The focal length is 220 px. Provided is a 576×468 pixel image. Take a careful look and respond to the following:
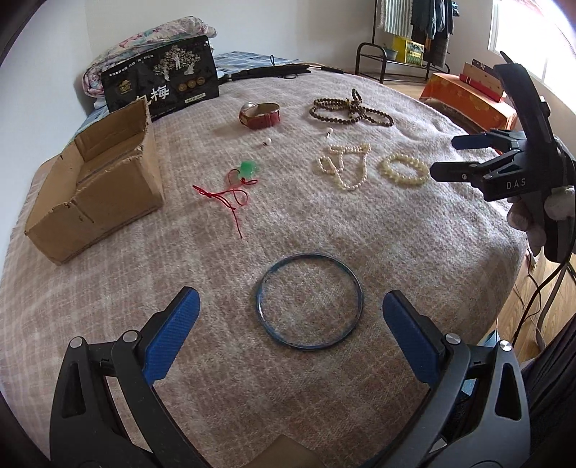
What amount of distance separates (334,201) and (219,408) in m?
0.183

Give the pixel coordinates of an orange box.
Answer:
(468, 97)

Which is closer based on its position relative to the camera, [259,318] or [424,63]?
[259,318]

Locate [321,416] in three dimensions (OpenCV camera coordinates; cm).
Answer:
(1.8, 10.7, 9.0)

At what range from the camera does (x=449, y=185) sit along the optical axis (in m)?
0.210

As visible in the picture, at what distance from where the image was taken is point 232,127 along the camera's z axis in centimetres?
28.7

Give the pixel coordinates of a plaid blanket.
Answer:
[414, 245]

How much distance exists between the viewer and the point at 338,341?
0.120 m

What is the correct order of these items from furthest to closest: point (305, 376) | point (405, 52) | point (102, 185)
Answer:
point (405, 52)
point (102, 185)
point (305, 376)

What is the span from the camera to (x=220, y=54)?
3.984 feet

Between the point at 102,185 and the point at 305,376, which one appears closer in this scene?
the point at 305,376

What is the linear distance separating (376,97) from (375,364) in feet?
1.510

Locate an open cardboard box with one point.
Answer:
(97, 187)

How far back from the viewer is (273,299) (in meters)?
0.140

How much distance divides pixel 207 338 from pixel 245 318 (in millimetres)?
29

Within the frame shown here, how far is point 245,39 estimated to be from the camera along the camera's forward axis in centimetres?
121.8

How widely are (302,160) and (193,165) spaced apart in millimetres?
123

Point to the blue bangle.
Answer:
(265, 313)

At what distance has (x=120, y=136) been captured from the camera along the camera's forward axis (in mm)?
291

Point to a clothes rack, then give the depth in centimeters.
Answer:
(384, 70), 140.4 centimeters

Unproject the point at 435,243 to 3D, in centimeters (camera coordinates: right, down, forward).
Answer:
(12.6, 1.5, 16.2)

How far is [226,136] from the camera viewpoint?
0.270 m
